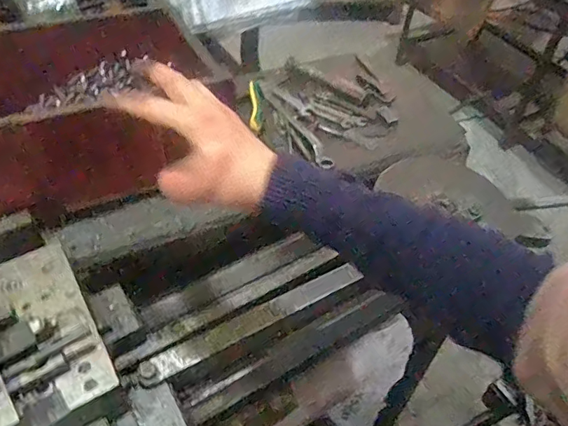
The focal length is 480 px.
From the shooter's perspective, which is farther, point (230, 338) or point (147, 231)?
point (147, 231)

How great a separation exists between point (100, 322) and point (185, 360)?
107 millimetres

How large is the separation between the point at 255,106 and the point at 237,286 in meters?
0.358

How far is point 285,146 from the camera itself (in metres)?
0.783

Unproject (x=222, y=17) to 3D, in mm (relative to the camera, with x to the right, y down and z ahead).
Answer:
(-109, -345, 851)

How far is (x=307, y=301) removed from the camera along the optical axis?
53.6 cm

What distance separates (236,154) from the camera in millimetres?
356

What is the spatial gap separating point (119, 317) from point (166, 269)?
0.252 feet

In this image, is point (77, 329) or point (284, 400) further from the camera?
point (284, 400)

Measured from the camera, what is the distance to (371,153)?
756 millimetres

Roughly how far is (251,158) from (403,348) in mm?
439

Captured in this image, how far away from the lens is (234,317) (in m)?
0.517

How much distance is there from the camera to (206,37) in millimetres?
851

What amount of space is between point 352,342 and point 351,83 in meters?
0.510

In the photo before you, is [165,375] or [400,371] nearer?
[165,375]

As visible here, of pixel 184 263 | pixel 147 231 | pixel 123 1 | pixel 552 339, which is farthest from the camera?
pixel 123 1

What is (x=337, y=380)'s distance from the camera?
0.651 meters

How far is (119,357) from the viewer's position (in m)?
0.511

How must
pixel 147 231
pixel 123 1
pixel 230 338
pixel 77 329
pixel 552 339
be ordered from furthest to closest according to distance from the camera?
1. pixel 123 1
2. pixel 147 231
3. pixel 230 338
4. pixel 77 329
5. pixel 552 339

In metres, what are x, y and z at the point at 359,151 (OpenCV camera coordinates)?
(0.121, -0.098, 0.768)

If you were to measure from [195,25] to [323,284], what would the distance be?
1.765ft

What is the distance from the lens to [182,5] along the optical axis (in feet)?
2.662

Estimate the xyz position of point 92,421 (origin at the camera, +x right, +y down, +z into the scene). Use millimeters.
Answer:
(-171, 185, 427)
